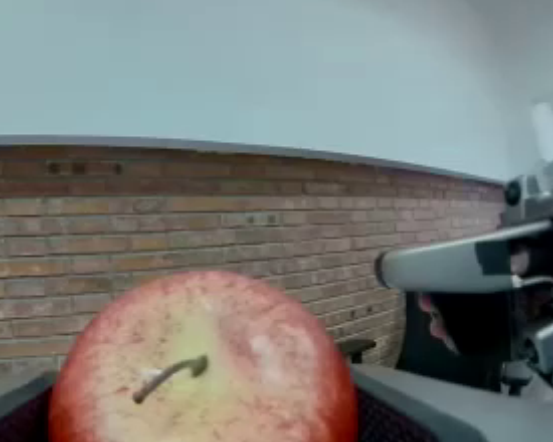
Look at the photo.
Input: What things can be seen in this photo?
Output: A red apple, a brick wall with a pale area above it, a robot arm or similar grey device, part of a hand, and what looks like a black chair.
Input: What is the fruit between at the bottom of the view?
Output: The apple is between the dark gripper fingers at the bottom of the view.
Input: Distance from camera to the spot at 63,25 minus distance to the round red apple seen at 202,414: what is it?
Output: 55.4 cm
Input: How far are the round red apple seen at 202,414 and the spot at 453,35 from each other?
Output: 254.8 cm
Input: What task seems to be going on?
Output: Gripping or holding a piece of fruit.
